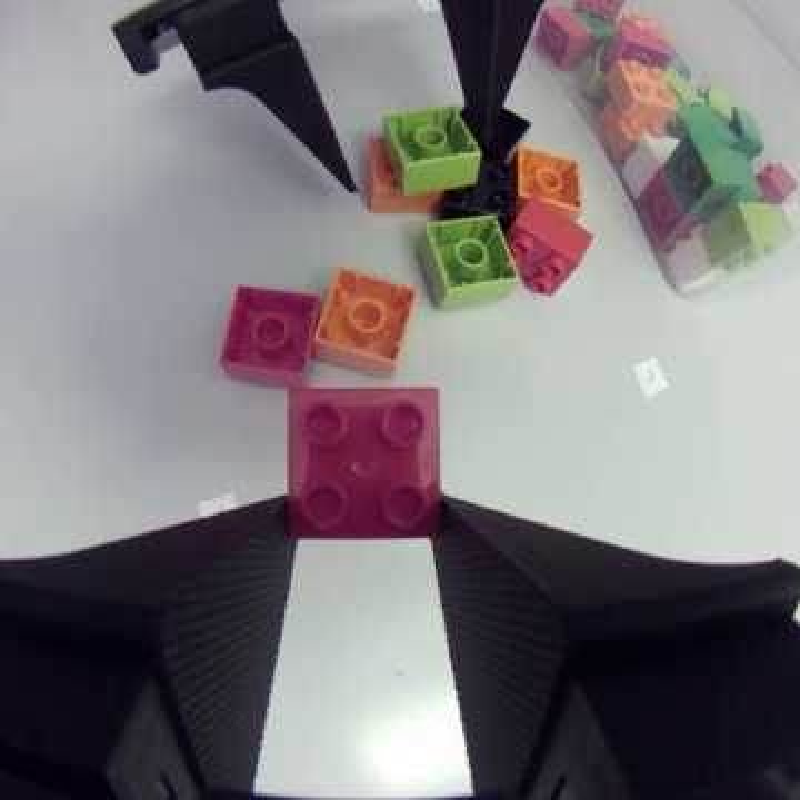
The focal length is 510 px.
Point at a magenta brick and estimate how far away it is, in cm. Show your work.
Location: (365, 458)
Edge pixels: (287, 463), (438, 463)
Size in pixels = 438 - 287 = 151 px
Actual size ≈ 3.0 cm
Depth = focal length · actual size / size in pixels = 510 · 3.0 / 151 = 10.1 cm
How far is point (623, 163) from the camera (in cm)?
23.6
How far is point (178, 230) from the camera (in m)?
0.22
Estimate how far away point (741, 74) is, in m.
0.13
